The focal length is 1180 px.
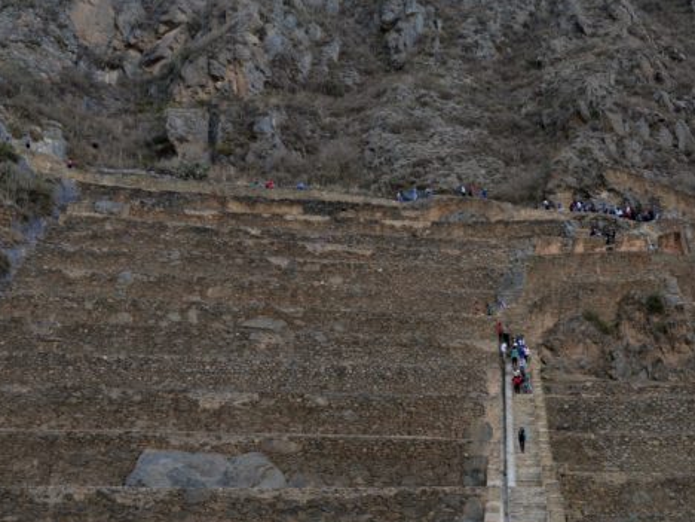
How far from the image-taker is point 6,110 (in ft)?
196

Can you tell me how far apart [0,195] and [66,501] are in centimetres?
1846

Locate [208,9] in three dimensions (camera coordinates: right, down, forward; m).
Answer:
(-8.32, -15.28, 73.40)

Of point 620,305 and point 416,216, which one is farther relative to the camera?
point 416,216

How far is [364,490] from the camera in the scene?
26.8 m

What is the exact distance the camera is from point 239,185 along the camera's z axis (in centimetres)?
5451

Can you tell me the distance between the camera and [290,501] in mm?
26645

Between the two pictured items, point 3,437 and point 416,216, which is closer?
point 3,437

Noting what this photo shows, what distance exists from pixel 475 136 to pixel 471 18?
55.9 ft

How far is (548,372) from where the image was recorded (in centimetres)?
3672

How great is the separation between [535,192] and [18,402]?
1267 inches

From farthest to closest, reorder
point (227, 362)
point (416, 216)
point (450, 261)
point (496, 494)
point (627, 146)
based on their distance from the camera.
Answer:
point (627, 146) → point (416, 216) → point (450, 261) → point (227, 362) → point (496, 494)

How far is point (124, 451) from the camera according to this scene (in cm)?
2991

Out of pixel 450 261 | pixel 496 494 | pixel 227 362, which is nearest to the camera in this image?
pixel 496 494

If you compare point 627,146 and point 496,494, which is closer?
point 496,494

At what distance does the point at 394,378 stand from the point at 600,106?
35.4 metres

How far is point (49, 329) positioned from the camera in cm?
3585

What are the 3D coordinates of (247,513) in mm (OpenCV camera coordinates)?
(-2183, 5611, 26747)

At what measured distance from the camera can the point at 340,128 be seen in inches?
2654

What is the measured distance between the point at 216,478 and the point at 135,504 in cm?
243

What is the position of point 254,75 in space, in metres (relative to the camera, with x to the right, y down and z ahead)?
(-5.26, -10.73, 69.34)

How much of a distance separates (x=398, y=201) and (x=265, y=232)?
10129 mm

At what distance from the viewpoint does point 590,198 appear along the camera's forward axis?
56547 millimetres
